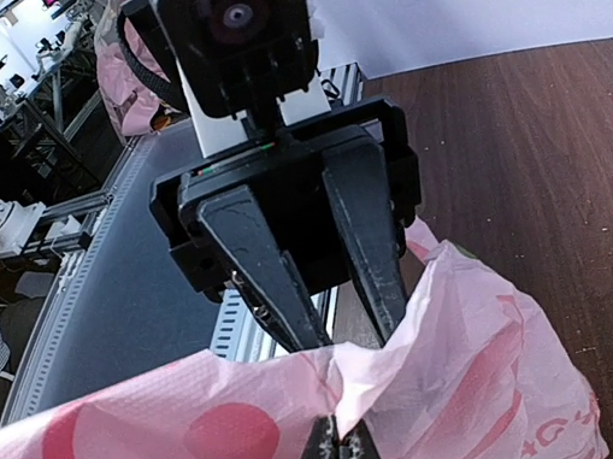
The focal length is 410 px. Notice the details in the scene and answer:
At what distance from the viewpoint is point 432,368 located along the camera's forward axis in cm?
9.3

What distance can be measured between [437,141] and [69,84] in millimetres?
3939

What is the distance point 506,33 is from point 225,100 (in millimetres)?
674

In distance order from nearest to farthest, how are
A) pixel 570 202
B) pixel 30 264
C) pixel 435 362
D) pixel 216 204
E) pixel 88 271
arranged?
pixel 435 362 < pixel 216 204 < pixel 570 202 < pixel 88 271 < pixel 30 264

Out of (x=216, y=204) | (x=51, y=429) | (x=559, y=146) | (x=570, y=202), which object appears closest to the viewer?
(x=51, y=429)

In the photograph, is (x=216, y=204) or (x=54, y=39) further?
(x=54, y=39)

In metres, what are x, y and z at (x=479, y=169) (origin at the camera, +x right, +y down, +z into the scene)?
(0.204, -0.070, 0.448)

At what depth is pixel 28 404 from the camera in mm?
530

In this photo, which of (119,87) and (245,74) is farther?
(119,87)

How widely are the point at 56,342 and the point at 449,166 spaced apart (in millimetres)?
667

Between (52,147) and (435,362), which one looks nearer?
(435,362)

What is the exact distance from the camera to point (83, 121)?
336.5 cm

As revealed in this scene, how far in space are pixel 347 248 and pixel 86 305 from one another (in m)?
0.636

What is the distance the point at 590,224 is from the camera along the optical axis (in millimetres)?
344

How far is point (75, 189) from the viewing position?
9.014ft

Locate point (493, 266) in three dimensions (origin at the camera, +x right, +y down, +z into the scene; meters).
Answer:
(0.182, 0.038, 0.371)

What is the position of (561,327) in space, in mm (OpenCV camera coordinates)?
(224, 89, 305)

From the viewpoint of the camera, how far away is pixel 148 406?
0.077m

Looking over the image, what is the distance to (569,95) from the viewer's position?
45.3cm

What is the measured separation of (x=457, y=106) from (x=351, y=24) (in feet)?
0.837

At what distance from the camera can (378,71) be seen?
710 millimetres

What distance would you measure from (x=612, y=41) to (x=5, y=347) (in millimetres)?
1345

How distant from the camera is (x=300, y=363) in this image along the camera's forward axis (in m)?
0.091
